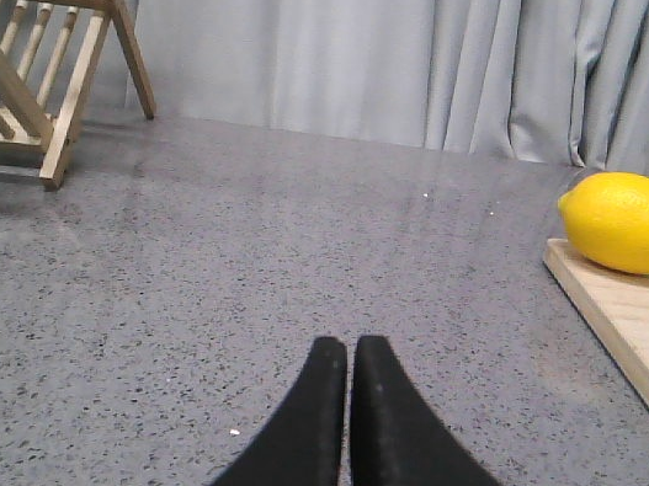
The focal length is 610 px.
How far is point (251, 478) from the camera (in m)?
0.070
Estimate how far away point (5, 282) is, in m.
0.332
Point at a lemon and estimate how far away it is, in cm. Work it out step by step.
Position in the image: (628, 222)
Opposite edges: (634, 174), (634, 272)
Span in the image = 272 − 174 = 98 px
Physical span ≈ 6.3 cm
Depth = focal length × physical span ÷ span in the image = 610 × 6.3 ÷ 98 = 39.2 cm
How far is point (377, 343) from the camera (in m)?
0.110
